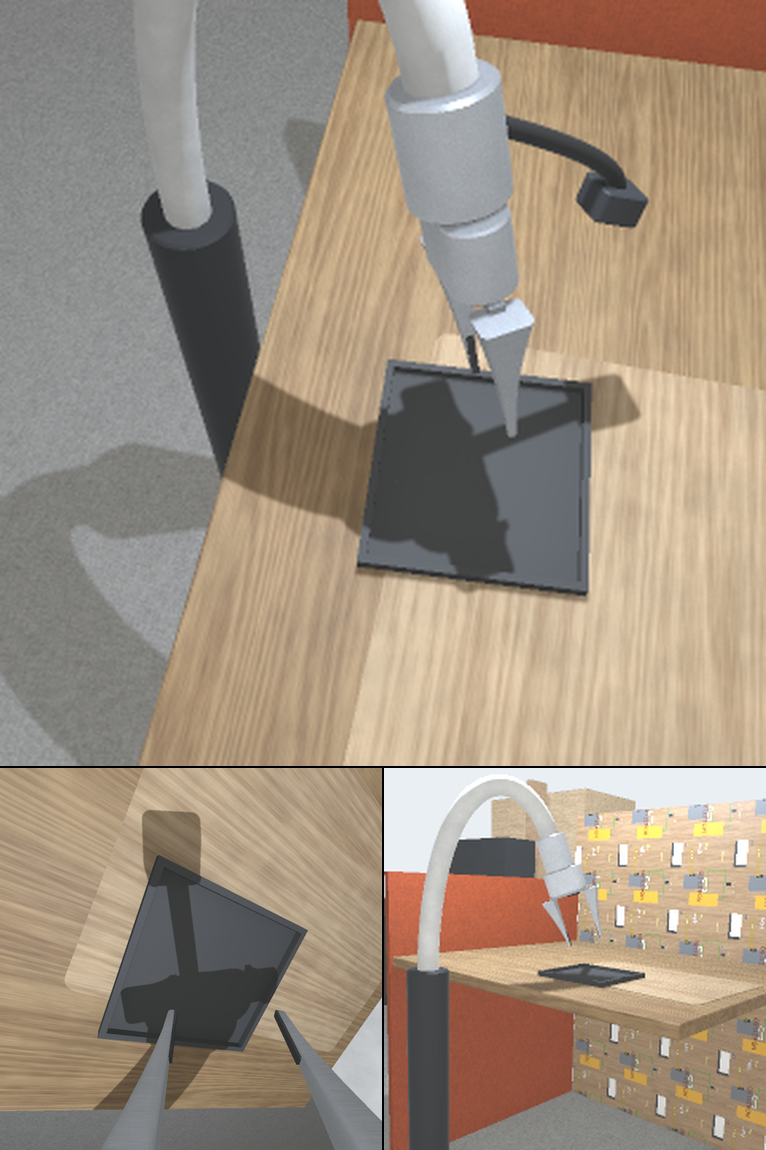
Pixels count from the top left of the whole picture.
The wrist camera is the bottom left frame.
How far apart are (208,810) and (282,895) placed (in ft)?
0.379

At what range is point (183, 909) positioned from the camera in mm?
193

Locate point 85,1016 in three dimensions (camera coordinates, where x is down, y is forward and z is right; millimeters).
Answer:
(57, 203, -105)

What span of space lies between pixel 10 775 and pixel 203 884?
146mm

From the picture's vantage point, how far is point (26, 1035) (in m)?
0.191

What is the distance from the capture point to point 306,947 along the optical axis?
26.5 cm

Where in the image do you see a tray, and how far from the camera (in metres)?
(198, 964), 0.218 metres

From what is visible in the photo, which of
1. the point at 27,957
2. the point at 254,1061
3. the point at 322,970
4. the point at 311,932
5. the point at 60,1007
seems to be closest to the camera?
the point at 27,957

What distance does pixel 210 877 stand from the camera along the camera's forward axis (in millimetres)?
194

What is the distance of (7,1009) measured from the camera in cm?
17.8

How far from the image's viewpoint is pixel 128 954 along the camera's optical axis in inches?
7.16

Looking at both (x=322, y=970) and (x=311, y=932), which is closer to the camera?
(x=311, y=932)

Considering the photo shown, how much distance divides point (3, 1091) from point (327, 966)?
0.408 meters

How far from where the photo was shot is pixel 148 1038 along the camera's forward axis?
22.1 cm

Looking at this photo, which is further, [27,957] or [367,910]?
[367,910]

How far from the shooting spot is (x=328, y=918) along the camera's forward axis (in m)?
0.260

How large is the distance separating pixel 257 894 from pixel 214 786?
101 millimetres

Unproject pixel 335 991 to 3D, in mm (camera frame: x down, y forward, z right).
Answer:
(50, 318, 225)
